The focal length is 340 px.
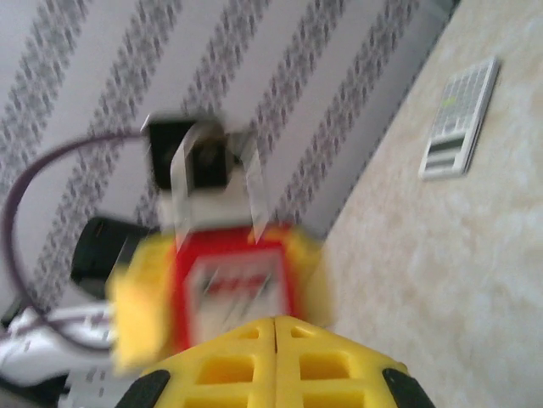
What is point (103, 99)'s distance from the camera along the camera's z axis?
618 millimetres

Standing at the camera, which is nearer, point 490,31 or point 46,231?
point 490,31

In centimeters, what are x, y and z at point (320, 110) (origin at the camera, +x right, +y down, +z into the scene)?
(10.2, -20.2, 69.9)

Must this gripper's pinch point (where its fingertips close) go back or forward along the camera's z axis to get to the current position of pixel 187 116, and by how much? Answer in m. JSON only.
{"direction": "forward", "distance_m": 0.073}

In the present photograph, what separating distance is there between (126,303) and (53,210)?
0.672m

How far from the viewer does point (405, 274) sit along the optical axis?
452 mm

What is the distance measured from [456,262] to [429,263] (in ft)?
0.130

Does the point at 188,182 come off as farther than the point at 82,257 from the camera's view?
No

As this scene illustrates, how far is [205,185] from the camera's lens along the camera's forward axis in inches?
7.09

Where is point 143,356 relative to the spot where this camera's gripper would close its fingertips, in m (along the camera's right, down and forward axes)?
(-0.041, 0.012, 0.012)

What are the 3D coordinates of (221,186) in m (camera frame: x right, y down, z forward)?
(-0.028, -0.011, 0.182)

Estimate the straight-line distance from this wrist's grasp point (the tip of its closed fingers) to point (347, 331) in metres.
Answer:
0.460

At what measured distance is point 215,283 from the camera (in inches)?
4.02

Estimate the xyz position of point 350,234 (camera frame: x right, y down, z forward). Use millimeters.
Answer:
(146, 49, 617)

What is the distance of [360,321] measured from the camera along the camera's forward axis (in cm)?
49.4

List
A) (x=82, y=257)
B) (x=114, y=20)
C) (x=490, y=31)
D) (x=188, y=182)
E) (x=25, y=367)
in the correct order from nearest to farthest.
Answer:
(x=188, y=182) < (x=82, y=257) < (x=25, y=367) < (x=490, y=31) < (x=114, y=20)

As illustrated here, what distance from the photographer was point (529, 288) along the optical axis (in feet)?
0.997

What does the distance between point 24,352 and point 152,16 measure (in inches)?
21.81

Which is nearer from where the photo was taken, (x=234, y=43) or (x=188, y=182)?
(x=188, y=182)

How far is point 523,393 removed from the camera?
27.6 centimetres

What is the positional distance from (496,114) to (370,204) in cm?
23.8

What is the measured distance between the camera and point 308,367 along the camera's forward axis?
0.235 feet

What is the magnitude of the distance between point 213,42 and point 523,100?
50.5 cm

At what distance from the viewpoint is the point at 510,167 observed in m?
0.371

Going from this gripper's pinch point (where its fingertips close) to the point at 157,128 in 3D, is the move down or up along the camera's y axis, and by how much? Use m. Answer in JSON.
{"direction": "up", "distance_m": 0.074}

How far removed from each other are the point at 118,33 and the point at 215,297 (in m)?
0.648

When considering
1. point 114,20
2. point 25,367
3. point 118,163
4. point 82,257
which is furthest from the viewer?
point 118,163
